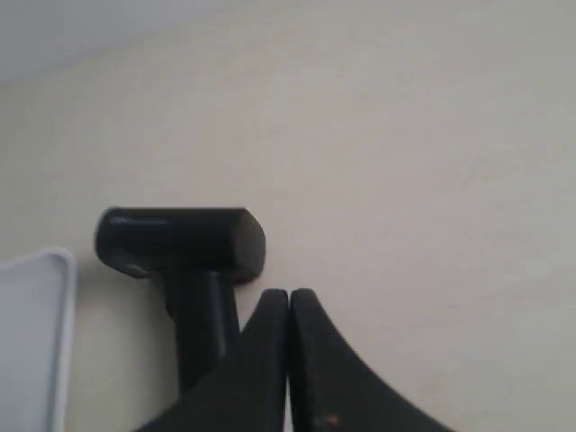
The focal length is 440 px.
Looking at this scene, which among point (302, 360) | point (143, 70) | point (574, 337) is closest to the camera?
point (302, 360)

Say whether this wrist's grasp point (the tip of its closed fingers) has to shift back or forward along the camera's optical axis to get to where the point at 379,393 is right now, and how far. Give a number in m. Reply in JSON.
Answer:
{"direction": "back", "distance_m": 0.049}

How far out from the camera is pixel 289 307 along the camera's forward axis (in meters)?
0.105

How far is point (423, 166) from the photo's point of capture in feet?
1.087

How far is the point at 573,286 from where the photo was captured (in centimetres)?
25.7

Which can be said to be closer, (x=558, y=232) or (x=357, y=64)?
(x=558, y=232)

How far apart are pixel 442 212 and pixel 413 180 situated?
0.034 m

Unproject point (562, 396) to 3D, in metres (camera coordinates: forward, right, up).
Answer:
(0.229, 0.141, -0.102)

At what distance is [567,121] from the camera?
1.056ft

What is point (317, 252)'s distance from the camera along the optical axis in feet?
1.025

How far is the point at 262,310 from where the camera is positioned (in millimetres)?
102

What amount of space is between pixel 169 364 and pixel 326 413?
0.840 ft

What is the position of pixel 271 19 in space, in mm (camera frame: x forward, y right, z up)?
(498, -17, 200)

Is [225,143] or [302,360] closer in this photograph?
[302,360]

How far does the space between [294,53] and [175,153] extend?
6.22 inches

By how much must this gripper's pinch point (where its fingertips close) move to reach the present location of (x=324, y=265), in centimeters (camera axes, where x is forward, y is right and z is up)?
(18.5, 2.4, -1.3)

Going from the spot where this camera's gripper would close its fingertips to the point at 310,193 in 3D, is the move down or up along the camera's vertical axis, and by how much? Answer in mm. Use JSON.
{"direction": "up", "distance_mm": 37}

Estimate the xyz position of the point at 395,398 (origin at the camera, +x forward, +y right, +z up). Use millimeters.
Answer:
(70, 17, -31)

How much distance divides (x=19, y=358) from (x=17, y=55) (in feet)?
1.160

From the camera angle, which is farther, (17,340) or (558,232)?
(17,340)

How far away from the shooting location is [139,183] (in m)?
0.401

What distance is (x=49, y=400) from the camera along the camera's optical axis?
30.0cm

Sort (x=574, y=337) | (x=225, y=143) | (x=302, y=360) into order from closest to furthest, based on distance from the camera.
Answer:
(x=302, y=360)
(x=574, y=337)
(x=225, y=143)

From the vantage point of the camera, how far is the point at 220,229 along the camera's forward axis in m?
0.269

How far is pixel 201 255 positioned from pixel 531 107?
26.7 cm

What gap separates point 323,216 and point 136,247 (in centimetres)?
13.2

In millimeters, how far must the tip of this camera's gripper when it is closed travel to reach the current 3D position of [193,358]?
152
